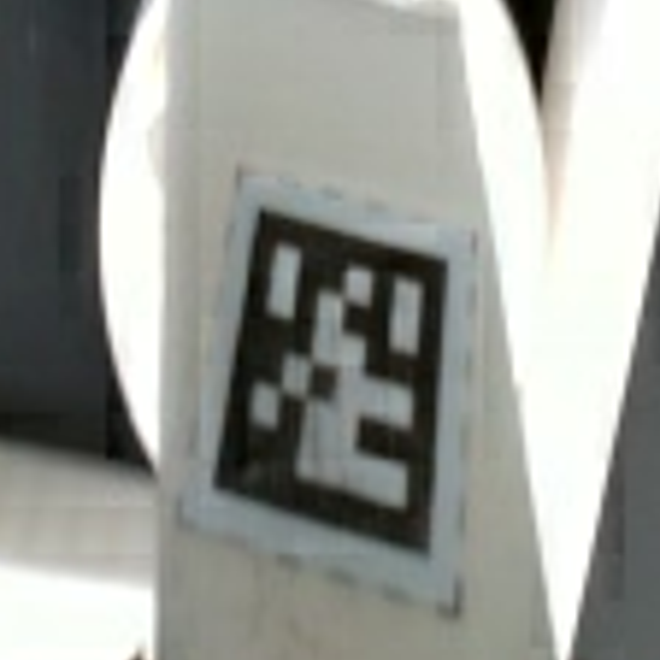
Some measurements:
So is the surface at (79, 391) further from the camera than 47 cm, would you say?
no

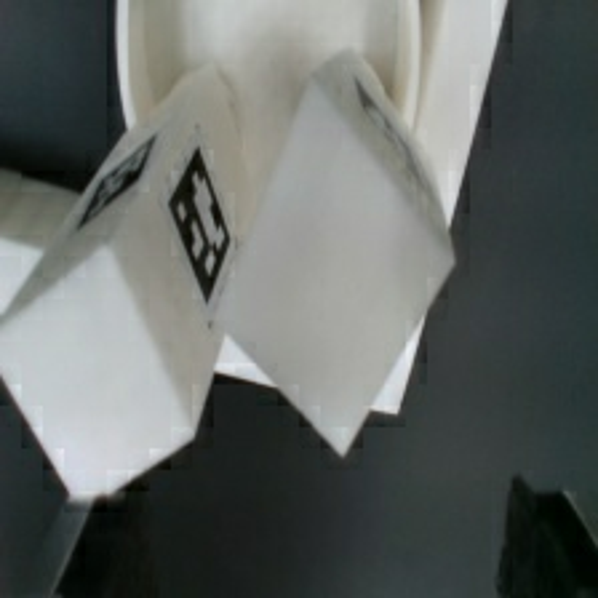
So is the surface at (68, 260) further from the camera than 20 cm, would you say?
no

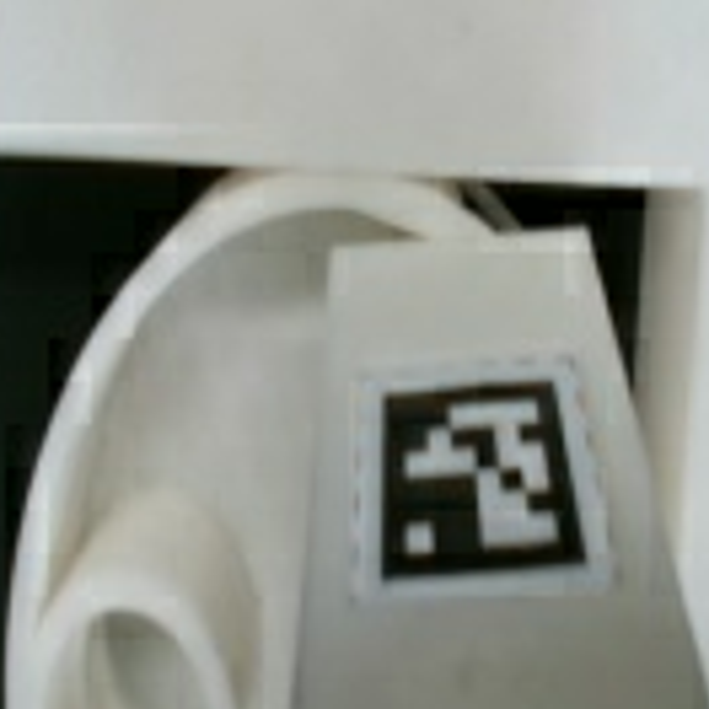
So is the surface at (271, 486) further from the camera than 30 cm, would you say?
no

